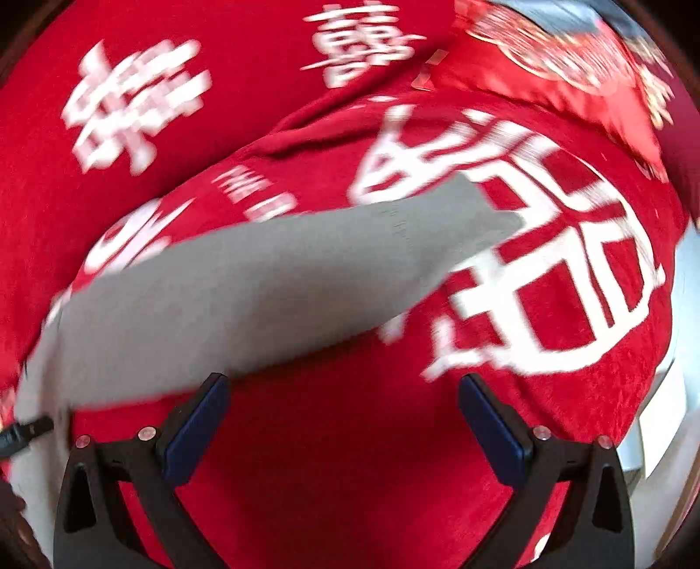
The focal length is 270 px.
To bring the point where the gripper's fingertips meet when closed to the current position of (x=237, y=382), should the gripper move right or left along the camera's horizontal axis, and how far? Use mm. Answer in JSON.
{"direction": "left", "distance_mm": 59}

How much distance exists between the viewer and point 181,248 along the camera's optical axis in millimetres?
191

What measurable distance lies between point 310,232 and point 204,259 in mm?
82

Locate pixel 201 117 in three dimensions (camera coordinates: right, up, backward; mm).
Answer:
(-181, 231, -250)

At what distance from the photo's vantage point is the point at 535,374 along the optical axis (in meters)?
0.124

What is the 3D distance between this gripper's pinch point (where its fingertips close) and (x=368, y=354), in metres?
0.019

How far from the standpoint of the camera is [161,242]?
223mm

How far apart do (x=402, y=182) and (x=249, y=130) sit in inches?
9.47

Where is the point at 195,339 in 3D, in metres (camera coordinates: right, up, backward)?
(-0.091, -0.025, -0.146)

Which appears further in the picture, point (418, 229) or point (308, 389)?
point (418, 229)

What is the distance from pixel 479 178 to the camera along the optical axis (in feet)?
0.600

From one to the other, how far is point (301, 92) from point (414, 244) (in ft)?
0.996

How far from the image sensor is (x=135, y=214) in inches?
10.87

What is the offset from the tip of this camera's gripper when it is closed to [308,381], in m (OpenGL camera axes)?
(-0.019, -0.007, -0.006)

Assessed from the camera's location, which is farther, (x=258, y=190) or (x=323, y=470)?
(x=258, y=190)

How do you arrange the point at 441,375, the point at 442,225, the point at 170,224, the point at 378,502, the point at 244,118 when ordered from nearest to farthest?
1. the point at 378,502
2. the point at 441,375
3. the point at 442,225
4. the point at 170,224
5. the point at 244,118

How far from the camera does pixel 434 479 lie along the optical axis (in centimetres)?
10.6

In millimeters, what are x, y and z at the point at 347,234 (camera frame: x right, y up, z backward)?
(2, 44, -184)

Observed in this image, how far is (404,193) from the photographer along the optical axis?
207 millimetres

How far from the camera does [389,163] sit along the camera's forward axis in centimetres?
22.8

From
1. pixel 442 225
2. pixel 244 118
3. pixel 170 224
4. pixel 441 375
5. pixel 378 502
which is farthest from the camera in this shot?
pixel 244 118

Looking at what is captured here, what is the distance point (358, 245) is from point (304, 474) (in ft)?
0.463

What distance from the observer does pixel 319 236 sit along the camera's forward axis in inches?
7.20

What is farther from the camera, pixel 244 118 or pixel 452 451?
pixel 244 118

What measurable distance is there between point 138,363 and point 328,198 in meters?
0.202

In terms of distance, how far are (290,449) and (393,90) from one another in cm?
45.4

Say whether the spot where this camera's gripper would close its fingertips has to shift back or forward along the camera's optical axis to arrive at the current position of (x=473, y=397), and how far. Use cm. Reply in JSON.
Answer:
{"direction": "back", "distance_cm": 3.7}
